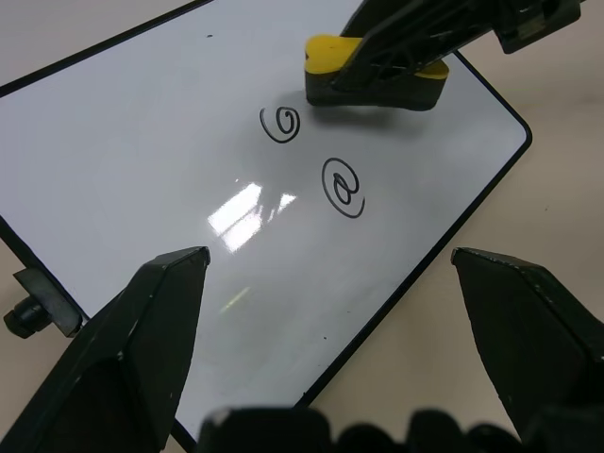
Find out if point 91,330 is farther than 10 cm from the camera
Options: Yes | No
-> No
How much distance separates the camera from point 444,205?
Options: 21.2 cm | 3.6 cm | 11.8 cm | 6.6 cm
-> 21.2 cm
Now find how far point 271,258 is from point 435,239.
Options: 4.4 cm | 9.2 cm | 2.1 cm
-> 9.2 cm
